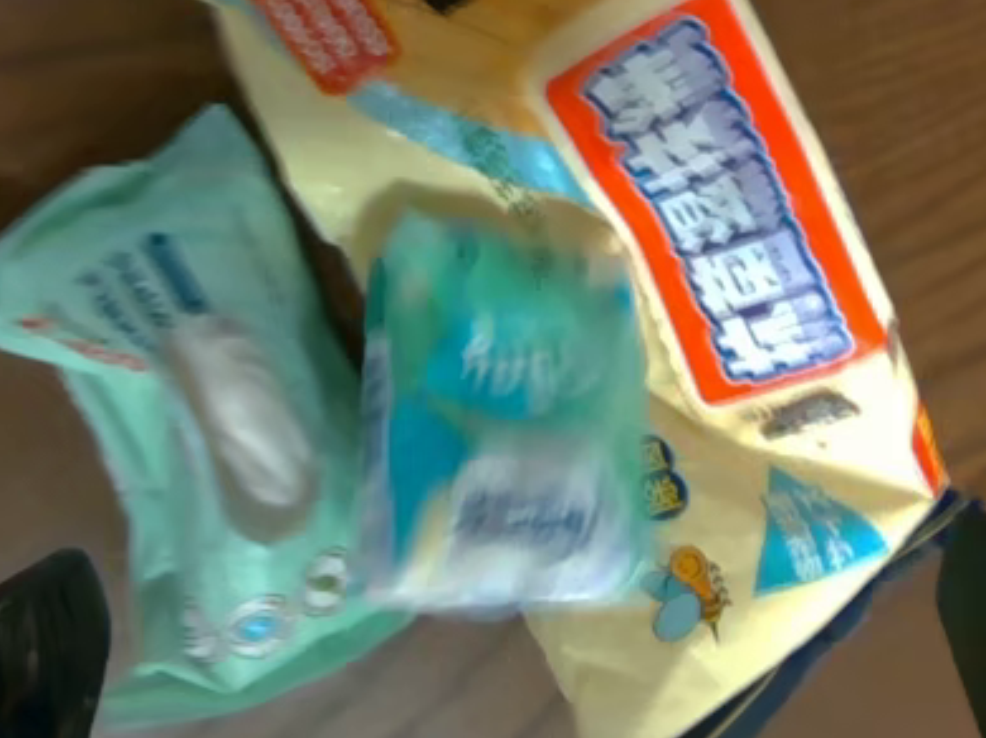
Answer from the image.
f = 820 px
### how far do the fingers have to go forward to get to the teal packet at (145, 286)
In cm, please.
7.1 centimetres

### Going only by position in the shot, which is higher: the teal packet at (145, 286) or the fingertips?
the teal packet at (145, 286)

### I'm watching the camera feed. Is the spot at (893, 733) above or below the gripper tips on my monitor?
below

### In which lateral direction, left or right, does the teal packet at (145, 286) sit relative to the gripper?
left

